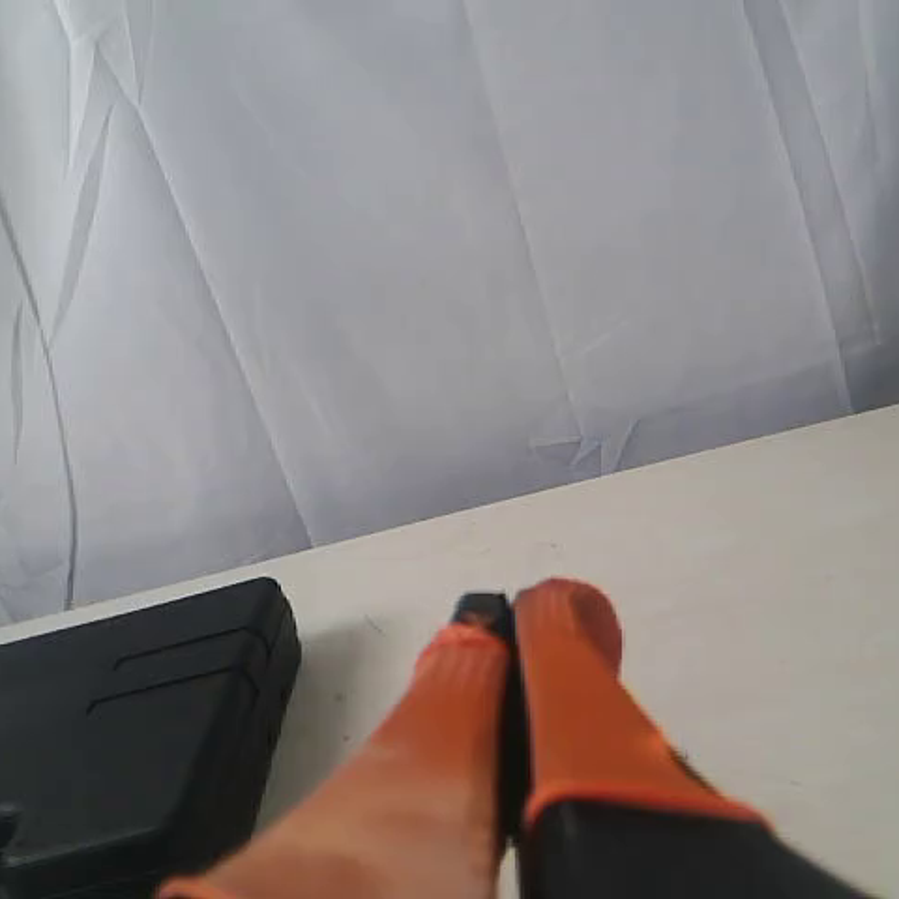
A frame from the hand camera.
how much distance between gripper fingers and the case at [90, 731]
Answer: Roughly 40.5 cm
